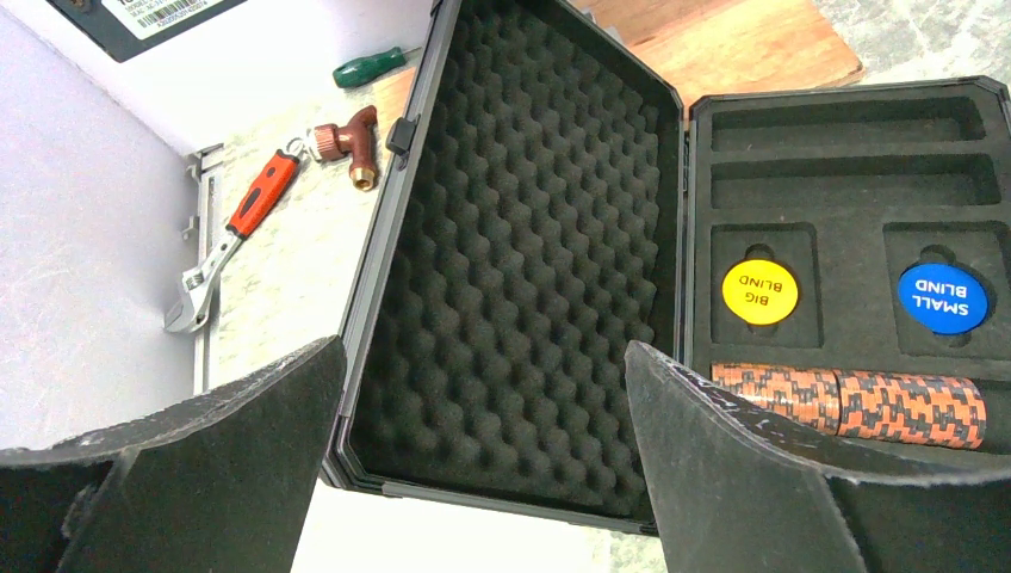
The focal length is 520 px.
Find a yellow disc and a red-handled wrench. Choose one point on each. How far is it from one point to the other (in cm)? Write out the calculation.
Yellow disc: pixel (760, 285), depth ≈ 35.8 cm
Red-handled wrench: pixel (198, 283), depth ≈ 55.4 cm
Offset in the image plane ≈ 51.0 cm
Depth offset = 55.4 - 35.8 = 19.6 cm
Straight-line distance = sqrt(offset in the image plane^2 + depth offset^2) = sqrt(51.0^2 + 19.6^2) = 54.6 cm
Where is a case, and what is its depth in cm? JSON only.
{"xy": [566, 217], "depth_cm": 32.9}
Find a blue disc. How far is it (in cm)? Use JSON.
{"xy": [942, 295], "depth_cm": 32.3}
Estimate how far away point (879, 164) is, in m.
0.36
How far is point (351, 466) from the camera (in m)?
0.20
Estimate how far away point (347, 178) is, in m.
0.56
